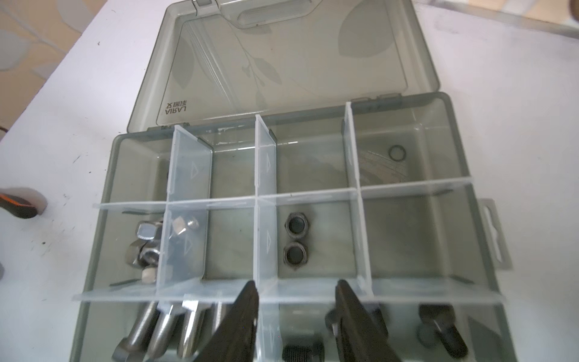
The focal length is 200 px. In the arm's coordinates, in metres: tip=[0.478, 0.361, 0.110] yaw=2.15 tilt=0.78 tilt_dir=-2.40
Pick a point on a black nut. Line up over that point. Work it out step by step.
Black nut: pixel (296, 225)
Where the gripper would land: (311, 271)
Error right in the picture ≈ -0.013 m
Error up in the picture ≈ 0.036 m
Picture right, in the arm's axes = (cos(yaw), sin(yaw)) = (cos(2.15), sin(2.15)) = (-0.547, 0.837)
Picture up, in the arm's axes = (-sin(yaw), cos(yaw)) = (-0.837, -0.547)
Move = error right × picture right + error up × picture up = -0.013 × (-0.547, 0.837) + 0.036 × (-0.837, -0.547) = (-0.023, -0.031) m
Target = tip + move = (0.478, 0.361) + (-0.023, -0.031) = (0.455, 0.330) m
Distance to move = √((-0.023)² + (-0.031)²) = 0.039 m
Already lined up (within 0.02 m)? 0.039 ≥ 0.02, so no
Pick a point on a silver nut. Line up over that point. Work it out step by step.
Silver nut: pixel (133, 259)
Where the gripper would land: (311, 271)
Error right in the picture ≈ -0.164 m
Error up in the picture ≈ 0.007 m
Picture right, in the arm's axes = (cos(yaw), sin(yaw)) = (cos(2.15), sin(2.15)) = (-0.547, 0.837)
Picture up, in the arm's axes = (-sin(yaw), cos(yaw)) = (-0.837, -0.547)
Move = error right × picture right + error up × picture up = -0.164 × (-0.547, 0.837) + 0.007 × (-0.837, -0.547) = (0.084, -0.141) m
Target = tip + move = (0.478, 0.361) + (0.084, -0.141) = (0.562, 0.220) m
Distance to move = √(0.084² + (-0.141)²) = 0.164 m
Already lined up (within 0.02 m)? 0.164 ≥ 0.02, so no
